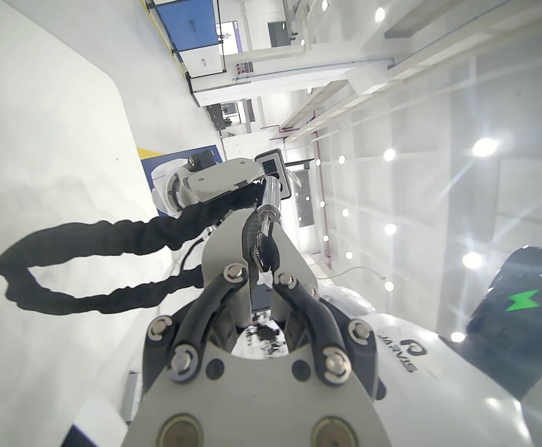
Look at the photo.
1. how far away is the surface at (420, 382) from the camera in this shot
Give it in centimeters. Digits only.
24.0
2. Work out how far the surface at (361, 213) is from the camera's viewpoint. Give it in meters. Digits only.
5.621
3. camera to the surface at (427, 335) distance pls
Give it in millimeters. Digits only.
309
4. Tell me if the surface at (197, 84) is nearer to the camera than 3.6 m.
no
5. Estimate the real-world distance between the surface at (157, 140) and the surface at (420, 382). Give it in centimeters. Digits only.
293.4
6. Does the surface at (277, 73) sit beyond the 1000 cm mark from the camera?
no
